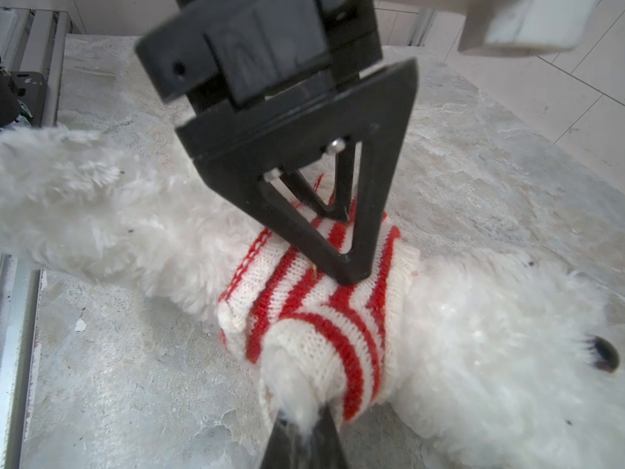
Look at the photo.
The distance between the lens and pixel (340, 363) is 9.5 cm.
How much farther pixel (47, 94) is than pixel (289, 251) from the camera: 16.8 cm.
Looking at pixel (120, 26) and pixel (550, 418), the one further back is pixel (120, 26).
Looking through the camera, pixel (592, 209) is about 38.4 cm away.
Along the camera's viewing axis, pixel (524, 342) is 11.7 cm out.
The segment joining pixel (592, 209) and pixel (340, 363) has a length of 47.2 cm.
